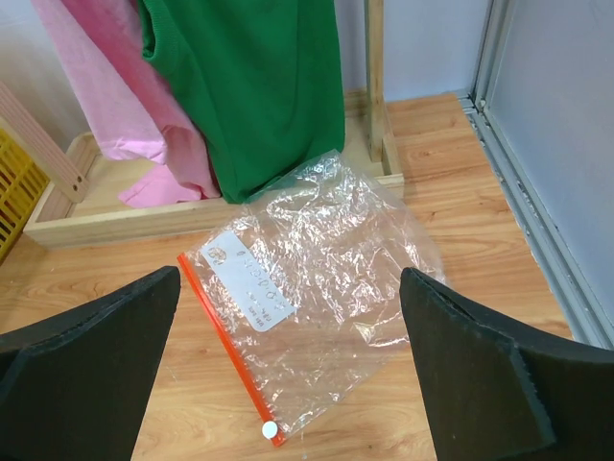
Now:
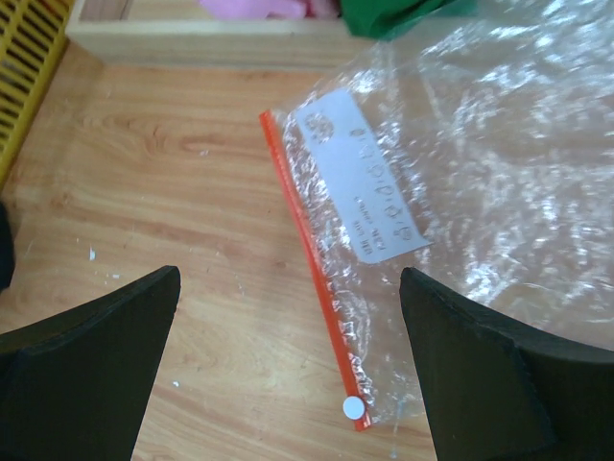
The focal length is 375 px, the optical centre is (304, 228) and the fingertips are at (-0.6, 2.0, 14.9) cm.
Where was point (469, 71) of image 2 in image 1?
[292, 211]
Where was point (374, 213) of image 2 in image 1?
[260, 299]
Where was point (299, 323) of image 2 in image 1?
[221, 388]
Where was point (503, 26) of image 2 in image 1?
[303, 188]
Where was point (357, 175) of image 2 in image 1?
[245, 278]
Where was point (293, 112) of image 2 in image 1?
[199, 250]
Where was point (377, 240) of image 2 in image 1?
[265, 315]
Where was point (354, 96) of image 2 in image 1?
[235, 232]
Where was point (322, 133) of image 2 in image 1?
[219, 258]
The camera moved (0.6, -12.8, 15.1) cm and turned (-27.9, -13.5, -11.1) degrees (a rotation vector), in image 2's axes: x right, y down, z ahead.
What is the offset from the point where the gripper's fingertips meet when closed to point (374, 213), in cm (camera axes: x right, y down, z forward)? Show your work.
Same point in image 1: (260, 299)
Lens distortion: small
With the camera's turn undone = (260, 299) rotated by (27.9, 13.5, 11.1) degrees = (355, 111)
Shift in y = 111 - 213 = -102 px
Pixels from centre = 111 - 228 = -117 px
Depth = (focal length * move down - pixels from centre * move ahead) / shift = (375 * (-12.8) - (-117) * 15.1) / (-102) = (-4800 - (-1766.7)) / (-102) = -3033.3 / (-102) = 29.7 cm
Right of the camera = (x - centre x) * depth / focal length = (374 - 304) * 29.7 / 375 = 5.5 cm
Down from the camera = (y - centre y) * depth / focal length = (213 - 228) * 29.7 / 375 = -1.2 cm
Offset = (right, down, depth) - fingertips = (5.5, -1.2, 29.7) - (-0.6, 2.0, 14.9) = (6.1, -3.2, 14.8) cm
Would closing now pinch that exact spot? no
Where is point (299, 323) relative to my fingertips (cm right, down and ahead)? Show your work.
Same point in image 1: (221, 388)
Lens distortion: small
With the camera's turn undone = (221, 388) rotated by (27.9, 13.5, 11.1) degrees = (305, 187)
Shift in y = 187 - 323 = -136 px
Pixels from centre = 187 - 228 = -41 px
Depth = (focal length * move down - pixels from centre * move ahead) / shift = (375 * (-12.8) - (-41) * 15.1) / (-136) = (-4800 - (-619.1)) / (-136) = -4180.9 / (-136) = 30.7 cm
Right of the camera = (x - centre x) * depth / focal length = (299 - 304) * 30.7 / 375 = -0.4 cm
Down from the camera = (y - centre y) * depth / focal length = (323 - 228) * 30.7 / 375 = 7.8 cm
Offset = (right, down, depth) - fingertips = (-0.4, 7.8, 30.7) - (-0.6, 2.0, 14.9) = (0.2, 5.8, 15.8) cm
Would closing now pinch that exact spot? no
